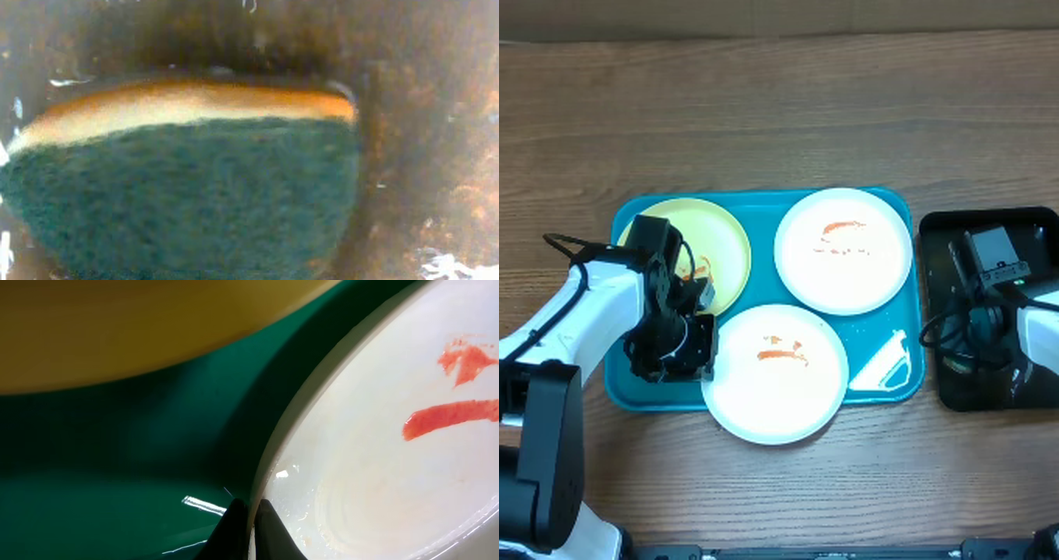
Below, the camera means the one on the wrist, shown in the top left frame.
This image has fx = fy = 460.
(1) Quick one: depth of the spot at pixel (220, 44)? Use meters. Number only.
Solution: 0.088
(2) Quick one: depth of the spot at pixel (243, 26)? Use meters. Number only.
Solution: 0.088
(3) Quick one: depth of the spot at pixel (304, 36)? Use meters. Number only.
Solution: 0.089
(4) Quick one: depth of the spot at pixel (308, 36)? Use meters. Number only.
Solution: 0.090
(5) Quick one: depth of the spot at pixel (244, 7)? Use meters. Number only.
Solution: 0.087
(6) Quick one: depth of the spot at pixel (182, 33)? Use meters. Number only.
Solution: 0.087
